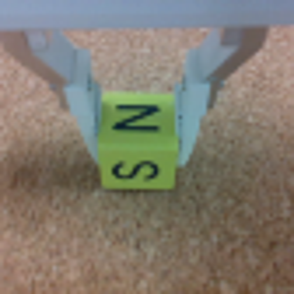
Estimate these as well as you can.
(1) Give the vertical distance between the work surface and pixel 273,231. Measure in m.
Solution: It's 0.000 m up.
